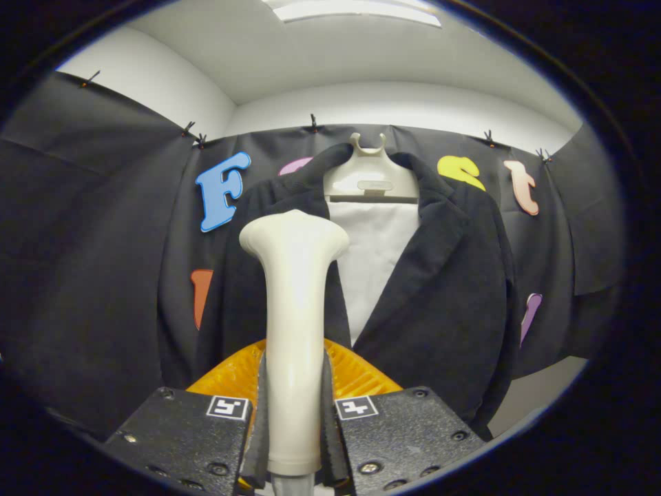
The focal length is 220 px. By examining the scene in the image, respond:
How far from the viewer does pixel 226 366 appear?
9.1 centimetres

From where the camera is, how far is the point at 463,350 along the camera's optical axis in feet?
0.562

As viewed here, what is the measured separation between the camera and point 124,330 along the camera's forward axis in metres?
0.383

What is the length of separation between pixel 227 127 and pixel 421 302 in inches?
74.36

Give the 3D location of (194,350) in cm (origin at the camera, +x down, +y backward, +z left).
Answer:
(37.9, -53.5, 42.0)

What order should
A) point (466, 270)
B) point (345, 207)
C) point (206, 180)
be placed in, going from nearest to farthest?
point (466, 270)
point (345, 207)
point (206, 180)

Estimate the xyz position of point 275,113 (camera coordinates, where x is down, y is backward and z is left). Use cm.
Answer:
(-112.9, -128.7, 35.6)

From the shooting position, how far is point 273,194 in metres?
0.267

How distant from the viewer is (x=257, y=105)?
4.513 feet

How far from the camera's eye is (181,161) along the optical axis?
2.243 feet

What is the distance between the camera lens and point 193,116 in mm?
1035

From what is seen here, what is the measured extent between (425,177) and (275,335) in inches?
10.55

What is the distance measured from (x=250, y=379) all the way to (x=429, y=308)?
175 millimetres

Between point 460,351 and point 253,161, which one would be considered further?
point 253,161

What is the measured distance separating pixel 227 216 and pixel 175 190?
281 mm

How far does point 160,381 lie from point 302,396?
76.9 cm

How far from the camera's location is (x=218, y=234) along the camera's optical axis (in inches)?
25.45

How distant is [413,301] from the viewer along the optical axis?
19.6cm

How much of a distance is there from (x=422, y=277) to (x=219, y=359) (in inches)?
9.88

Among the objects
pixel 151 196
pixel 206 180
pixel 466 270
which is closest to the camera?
pixel 466 270

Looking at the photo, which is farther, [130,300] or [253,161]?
[253,161]

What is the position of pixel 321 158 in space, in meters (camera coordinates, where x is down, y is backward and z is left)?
(-0.138, -0.276, 0.009)

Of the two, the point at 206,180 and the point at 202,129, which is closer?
the point at 206,180
